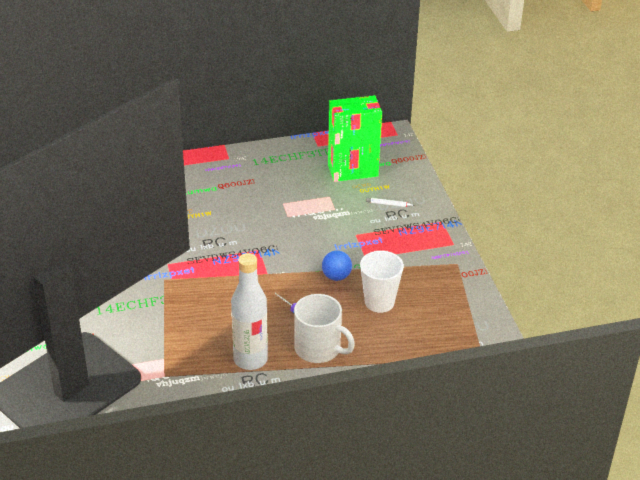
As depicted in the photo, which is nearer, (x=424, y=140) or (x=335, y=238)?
(x=335, y=238)

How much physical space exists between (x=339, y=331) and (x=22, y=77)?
832mm

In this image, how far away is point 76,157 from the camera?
6.207ft

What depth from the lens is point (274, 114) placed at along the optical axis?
2.672 m

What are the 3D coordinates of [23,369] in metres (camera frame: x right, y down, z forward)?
(-0.512, 0.224, 2.161)

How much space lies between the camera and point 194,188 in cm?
256.5

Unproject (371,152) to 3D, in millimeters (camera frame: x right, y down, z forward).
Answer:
(105, -179, 2558)

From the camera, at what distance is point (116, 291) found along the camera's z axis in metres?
2.115

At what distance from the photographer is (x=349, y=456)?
5.910 feet

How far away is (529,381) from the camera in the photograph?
1.795 metres

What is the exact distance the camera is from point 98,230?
79.04 inches

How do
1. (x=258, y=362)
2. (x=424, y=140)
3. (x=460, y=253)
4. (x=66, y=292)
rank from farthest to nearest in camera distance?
(x=424, y=140) → (x=460, y=253) → (x=258, y=362) → (x=66, y=292)

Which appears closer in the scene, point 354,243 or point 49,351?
point 49,351

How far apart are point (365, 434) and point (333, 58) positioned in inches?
41.99

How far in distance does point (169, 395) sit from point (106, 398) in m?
0.106

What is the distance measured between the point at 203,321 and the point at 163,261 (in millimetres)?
159

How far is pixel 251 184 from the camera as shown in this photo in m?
2.578
